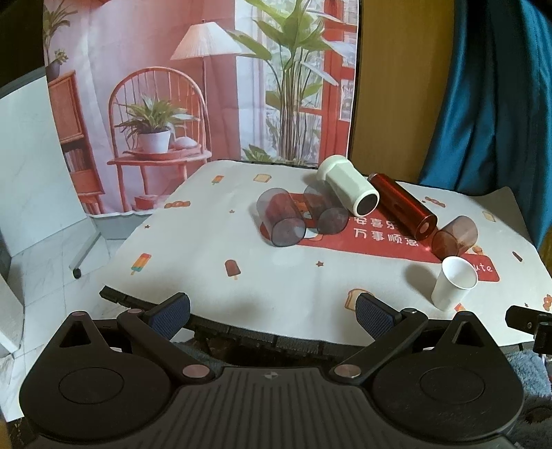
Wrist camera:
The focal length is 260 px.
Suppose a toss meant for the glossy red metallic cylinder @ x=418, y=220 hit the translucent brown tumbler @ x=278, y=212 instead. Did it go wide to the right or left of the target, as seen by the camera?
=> Left.
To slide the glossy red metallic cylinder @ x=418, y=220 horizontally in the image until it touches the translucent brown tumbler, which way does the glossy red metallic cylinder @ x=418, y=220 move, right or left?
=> Left.
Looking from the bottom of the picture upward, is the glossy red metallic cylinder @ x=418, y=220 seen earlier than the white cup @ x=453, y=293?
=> No.
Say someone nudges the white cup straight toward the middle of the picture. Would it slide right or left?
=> Left.
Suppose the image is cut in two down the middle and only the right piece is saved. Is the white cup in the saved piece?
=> Yes.
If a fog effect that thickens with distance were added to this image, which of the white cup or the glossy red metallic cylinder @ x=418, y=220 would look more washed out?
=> The glossy red metallic cylinder.
